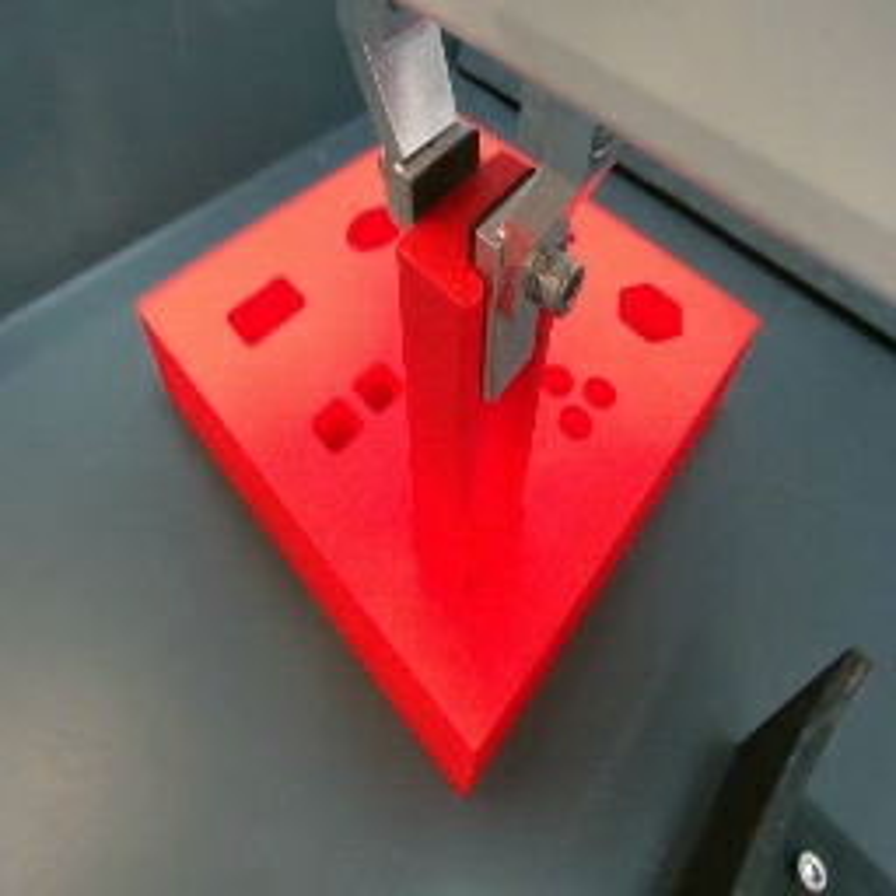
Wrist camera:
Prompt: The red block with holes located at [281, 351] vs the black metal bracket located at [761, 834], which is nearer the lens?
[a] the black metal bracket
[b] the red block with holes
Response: a

